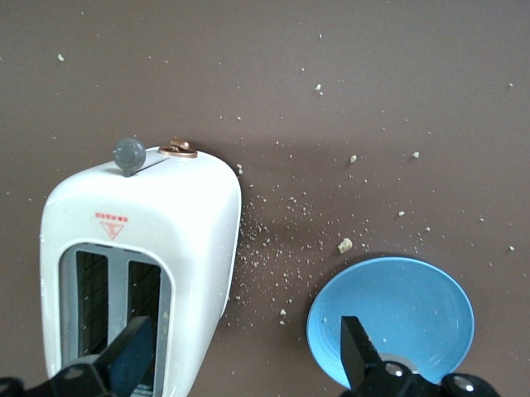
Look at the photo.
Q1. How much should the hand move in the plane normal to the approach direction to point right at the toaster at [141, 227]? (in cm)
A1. 7.8 centimetres left, then 3.9 centimetres up

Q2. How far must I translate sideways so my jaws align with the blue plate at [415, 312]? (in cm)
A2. 19.4 centimetres right

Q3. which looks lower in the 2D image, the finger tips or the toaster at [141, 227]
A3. the finger tips

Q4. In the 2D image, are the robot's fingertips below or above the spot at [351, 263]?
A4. below

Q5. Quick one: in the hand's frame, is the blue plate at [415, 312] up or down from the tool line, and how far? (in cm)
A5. 9.6 centimetres down

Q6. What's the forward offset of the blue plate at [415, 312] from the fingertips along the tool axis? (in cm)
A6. about 22.6 centimetres

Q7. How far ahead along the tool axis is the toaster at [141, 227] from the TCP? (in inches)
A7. about 2.5 inches

